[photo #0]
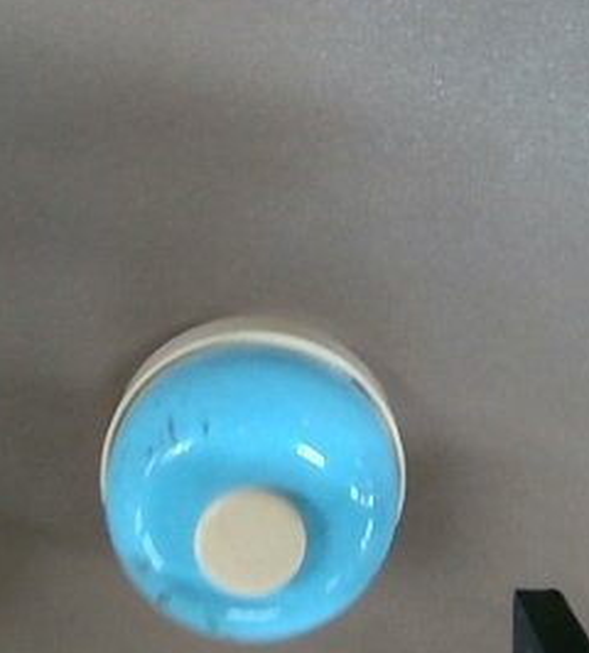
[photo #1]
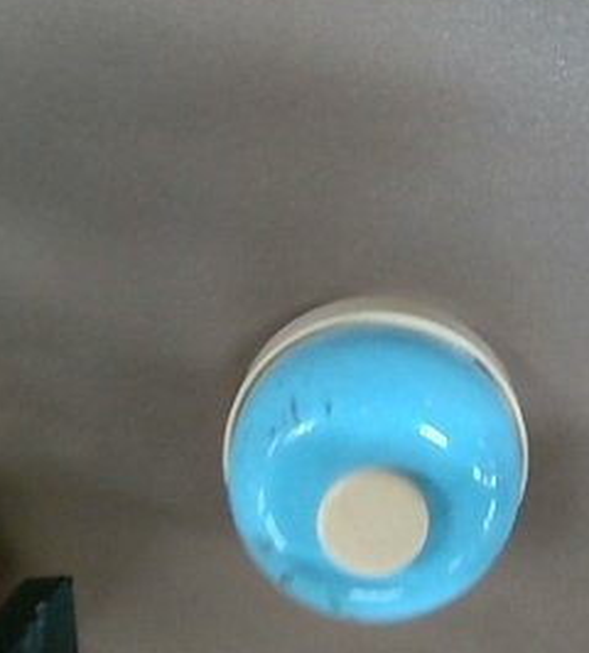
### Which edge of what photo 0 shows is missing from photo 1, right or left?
right

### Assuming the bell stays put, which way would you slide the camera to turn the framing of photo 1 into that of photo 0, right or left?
right

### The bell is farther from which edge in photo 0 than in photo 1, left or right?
right

